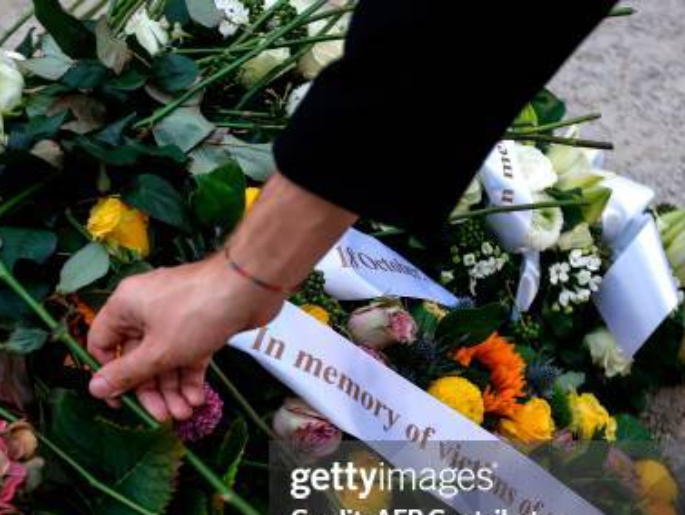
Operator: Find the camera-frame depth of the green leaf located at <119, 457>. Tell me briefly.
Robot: Approximately 110 centimeters.
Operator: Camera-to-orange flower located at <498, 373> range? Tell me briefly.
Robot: Somewhere near 128 centimeters.
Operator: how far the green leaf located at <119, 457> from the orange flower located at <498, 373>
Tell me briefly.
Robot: I get 39 centimeters.
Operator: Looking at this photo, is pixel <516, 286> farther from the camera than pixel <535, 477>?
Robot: Yep
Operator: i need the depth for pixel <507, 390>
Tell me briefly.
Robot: 127 centimeters.
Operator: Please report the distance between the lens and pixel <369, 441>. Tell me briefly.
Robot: That's 120 centimeters.
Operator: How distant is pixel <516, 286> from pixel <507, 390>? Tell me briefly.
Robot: Best guess: 23 centimeters.
